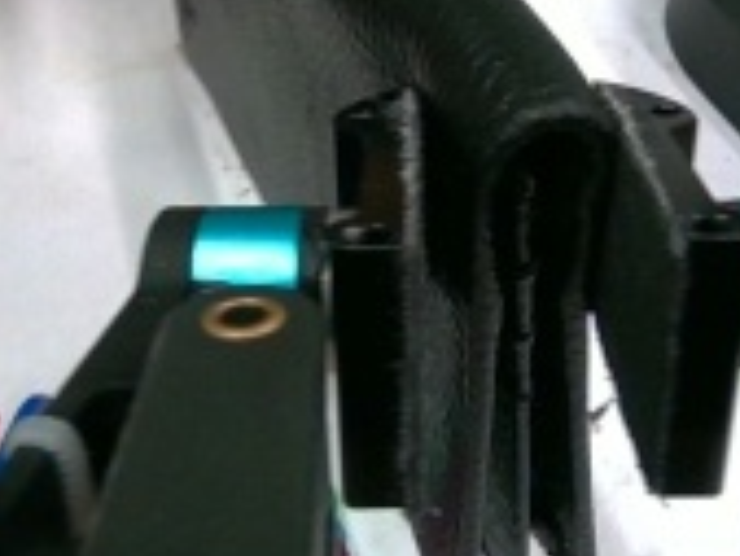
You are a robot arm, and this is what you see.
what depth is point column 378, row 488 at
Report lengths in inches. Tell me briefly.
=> The depth of point column 378, row 488 is 3.7 inches.
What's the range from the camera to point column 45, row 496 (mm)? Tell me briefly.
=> The distance from the camera to point column 45, row 496 is 65 millimeters.
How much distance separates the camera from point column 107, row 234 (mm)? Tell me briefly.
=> From the lens, point column 107, row 234 is about 250 millimeters away.
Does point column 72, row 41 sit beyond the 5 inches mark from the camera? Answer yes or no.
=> Yes
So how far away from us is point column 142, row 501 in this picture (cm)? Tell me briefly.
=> In camera coordinates, point column 142, row 501 has a depth of 5.7 centimeters.
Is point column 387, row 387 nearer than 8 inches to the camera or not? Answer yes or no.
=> Yes
